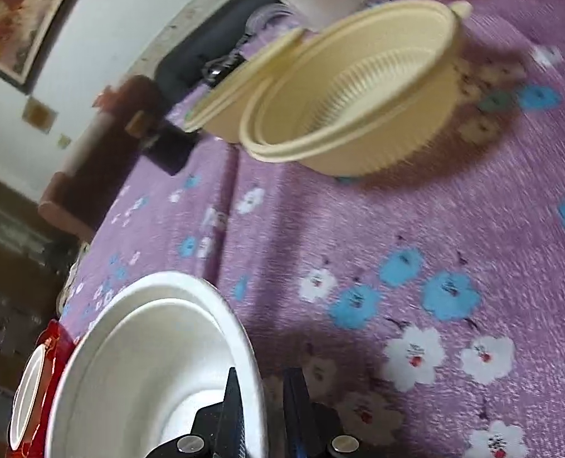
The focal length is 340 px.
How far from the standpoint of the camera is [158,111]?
1.738 metres

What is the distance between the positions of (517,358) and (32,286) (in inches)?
138.27

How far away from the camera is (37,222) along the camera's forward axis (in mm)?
2801

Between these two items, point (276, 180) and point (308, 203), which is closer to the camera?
point (308, 203)

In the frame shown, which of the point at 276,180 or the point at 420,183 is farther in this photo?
the point at 276,180

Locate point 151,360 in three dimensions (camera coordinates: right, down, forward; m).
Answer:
(-0.065, 0.064, 0.152)

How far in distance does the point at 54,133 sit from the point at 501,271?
2.894 metres

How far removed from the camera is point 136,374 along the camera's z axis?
0.151m

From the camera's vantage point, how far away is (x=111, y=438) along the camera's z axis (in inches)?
5.50

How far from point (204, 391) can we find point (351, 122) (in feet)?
0.440

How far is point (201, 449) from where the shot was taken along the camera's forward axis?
6.7cm

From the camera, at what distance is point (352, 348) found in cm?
12.6

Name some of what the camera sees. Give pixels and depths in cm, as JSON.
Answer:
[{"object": "white bowl", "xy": [149, 377], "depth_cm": 15.1}]

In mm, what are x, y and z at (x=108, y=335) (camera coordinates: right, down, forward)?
(-88, 52, 152)

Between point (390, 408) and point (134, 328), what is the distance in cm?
12.3

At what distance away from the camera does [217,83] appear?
1.223 ft

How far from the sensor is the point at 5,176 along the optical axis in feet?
8.468

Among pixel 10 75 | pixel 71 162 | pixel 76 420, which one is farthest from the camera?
pixel 10 75
